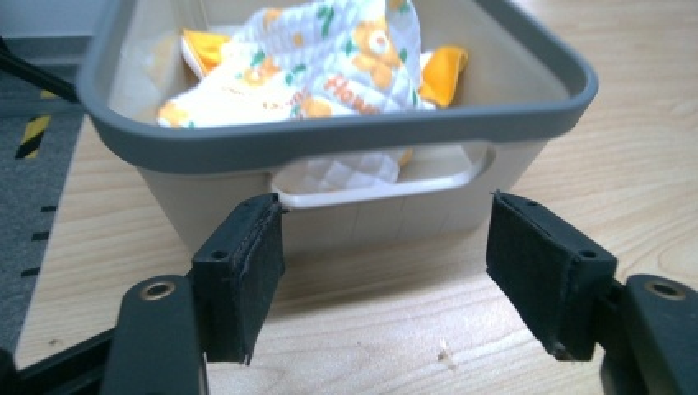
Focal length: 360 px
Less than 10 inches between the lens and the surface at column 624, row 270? Yes.
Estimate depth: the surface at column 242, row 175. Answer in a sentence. The surface at column 242, row 175 sits about 4.8 inches away.
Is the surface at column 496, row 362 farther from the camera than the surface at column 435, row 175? No.
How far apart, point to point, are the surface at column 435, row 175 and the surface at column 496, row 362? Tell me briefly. Approximately 4.3 inches.
